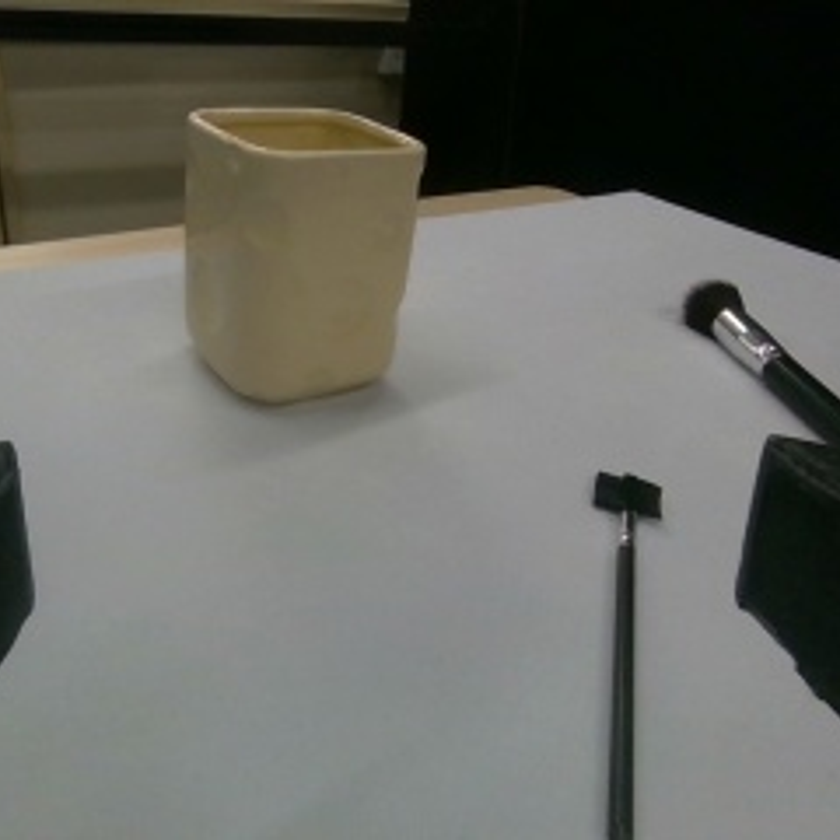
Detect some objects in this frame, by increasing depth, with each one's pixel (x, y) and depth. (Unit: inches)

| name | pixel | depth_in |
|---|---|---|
| beige ceramic cup | [299, 222] | 11.1 |
| black makeup brush | [631, 498] | 11.5 |

